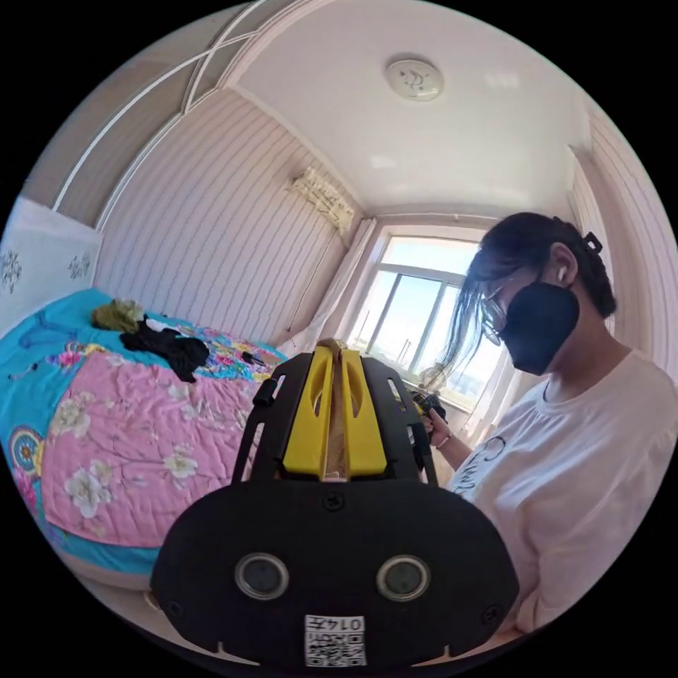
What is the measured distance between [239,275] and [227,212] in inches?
27.58

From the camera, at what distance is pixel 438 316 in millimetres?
2047

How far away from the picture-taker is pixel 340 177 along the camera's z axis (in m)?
1.84

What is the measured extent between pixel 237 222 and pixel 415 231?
2.13 metres

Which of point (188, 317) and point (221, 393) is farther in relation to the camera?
point (188, 317)

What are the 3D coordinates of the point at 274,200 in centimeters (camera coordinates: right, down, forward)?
(-73.2, -159.8, 178.0)

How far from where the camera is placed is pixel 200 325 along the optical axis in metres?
1.85

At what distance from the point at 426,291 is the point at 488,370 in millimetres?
1136

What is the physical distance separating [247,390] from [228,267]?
4.842 ft

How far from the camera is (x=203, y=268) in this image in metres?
1.65

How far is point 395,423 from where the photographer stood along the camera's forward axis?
75 mm

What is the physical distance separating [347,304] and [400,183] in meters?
1.64

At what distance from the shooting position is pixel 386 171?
1.55 metres

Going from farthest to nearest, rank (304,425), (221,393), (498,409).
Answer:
(498,409)
(221,393)
(304,425)

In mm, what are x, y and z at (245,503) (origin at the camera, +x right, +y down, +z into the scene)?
(-27, 45, 42)

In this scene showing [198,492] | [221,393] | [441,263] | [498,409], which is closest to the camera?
[198,492]

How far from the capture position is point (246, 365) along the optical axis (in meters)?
1.47

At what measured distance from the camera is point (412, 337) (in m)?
2.24

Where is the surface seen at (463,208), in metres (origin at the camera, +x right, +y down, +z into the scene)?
(1.350, -1.507, 1.621)

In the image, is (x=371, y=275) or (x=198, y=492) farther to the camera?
(x=371, y=275)

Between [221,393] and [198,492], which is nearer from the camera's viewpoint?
[198,492]

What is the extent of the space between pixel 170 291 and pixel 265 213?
4.228 feet

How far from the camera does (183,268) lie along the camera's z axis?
4.942 feet
